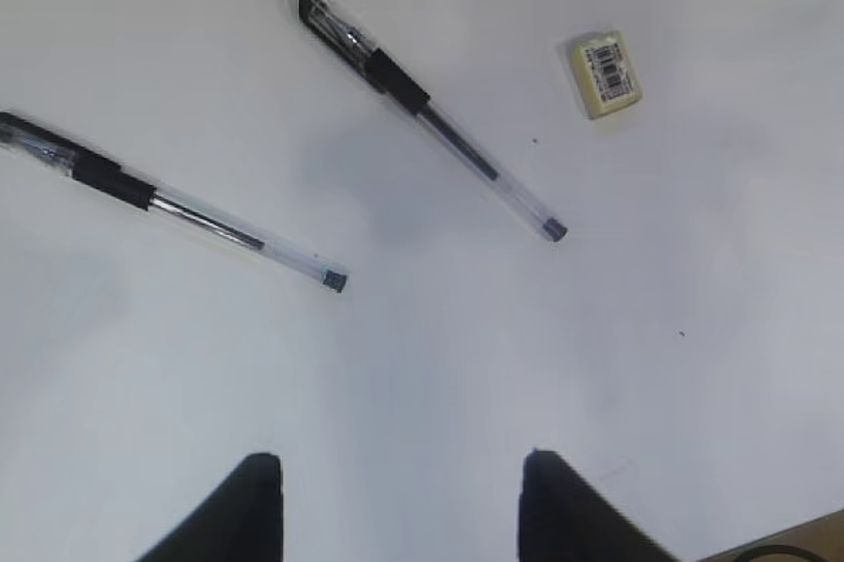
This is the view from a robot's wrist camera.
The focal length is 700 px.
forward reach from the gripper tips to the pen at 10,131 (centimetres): 17
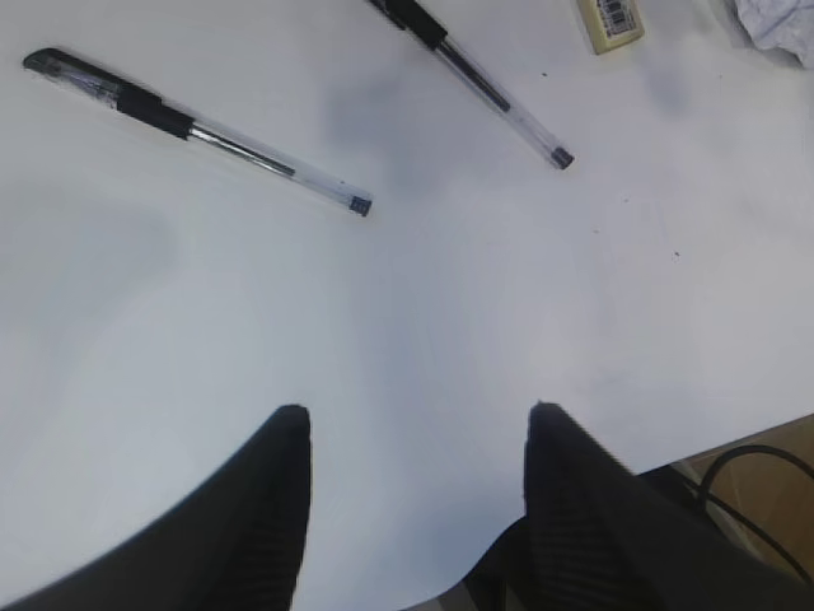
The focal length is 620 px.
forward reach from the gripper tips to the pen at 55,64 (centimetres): 17
